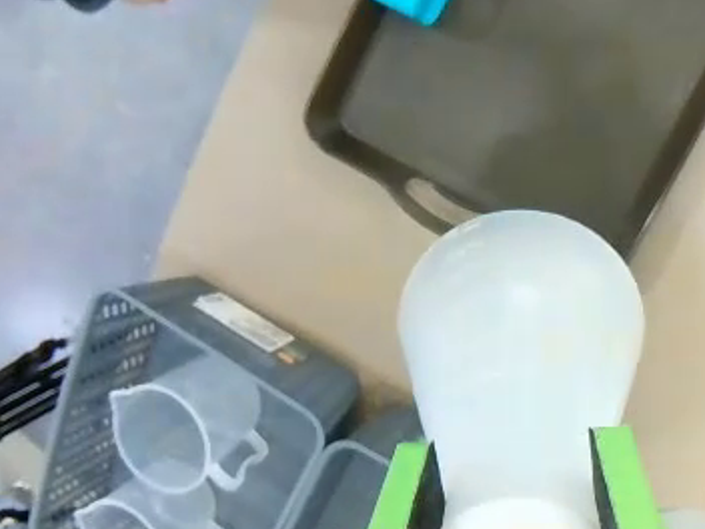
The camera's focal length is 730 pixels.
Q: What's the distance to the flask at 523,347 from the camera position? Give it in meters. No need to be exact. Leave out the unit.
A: 0.18
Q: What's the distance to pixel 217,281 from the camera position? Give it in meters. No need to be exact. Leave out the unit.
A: 0.67
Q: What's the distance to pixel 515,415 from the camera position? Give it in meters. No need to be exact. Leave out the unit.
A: 0.15
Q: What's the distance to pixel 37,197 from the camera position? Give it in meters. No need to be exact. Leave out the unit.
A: 1.84
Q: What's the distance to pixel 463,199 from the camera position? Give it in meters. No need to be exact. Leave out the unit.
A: 0.59
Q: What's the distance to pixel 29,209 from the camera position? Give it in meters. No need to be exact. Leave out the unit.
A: 1.86
